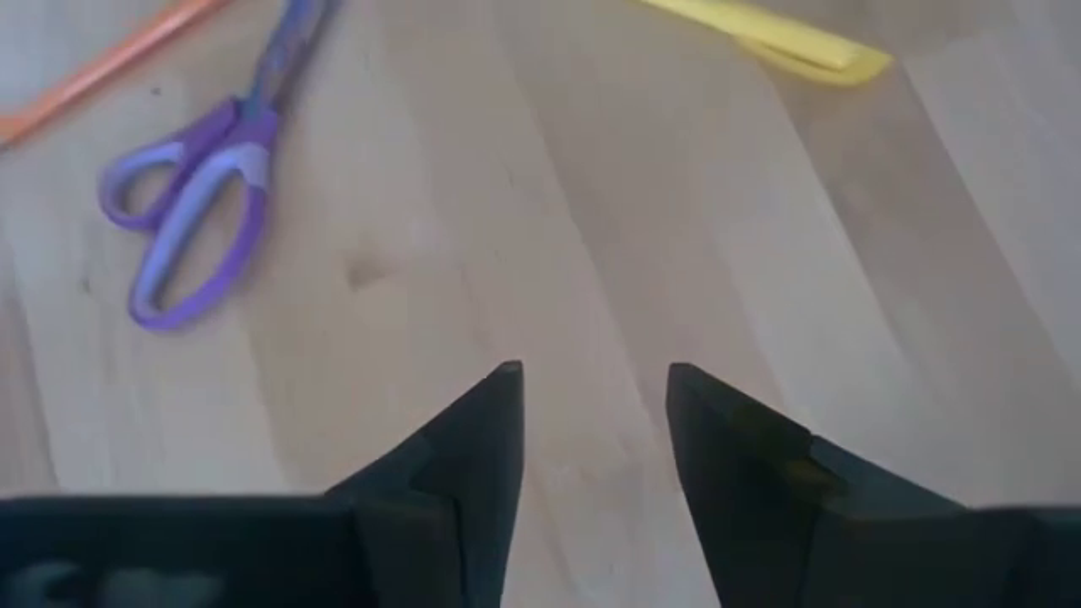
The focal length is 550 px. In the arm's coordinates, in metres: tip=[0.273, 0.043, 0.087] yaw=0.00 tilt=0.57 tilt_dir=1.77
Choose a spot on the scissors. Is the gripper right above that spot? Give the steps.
Scissors: pixel (215, 151)
Spot straight below the gripper: (600, 402)
Error right in the image ≈ -0.155 m
Error up in the image ≈ 0.102 m
Image right, in the arm's axes = (cos(yaw), sin(yaw)) = (cos(0.00), sin(0.00)) = (1.000, 0.000)
Image up, in the arm's axes = (-sin(yaw), cos(yaw)) = (0.000, 1.000)
Move = error right × image right + error up × image up = -0.155 × (1.000, 0.000) + 0.102 × (0.000, 1.000) = (-0.155, 0.102) m
Goal = tip + move = (0.273, 0.043) + (-0.155, 0.102) = (0.118, 0.145) m
Length of the move = √((-0.155)² + 0.102²) = 0.186 m
Lined up (within 0.02 m)? 0.186 ≥ 0.02, so no
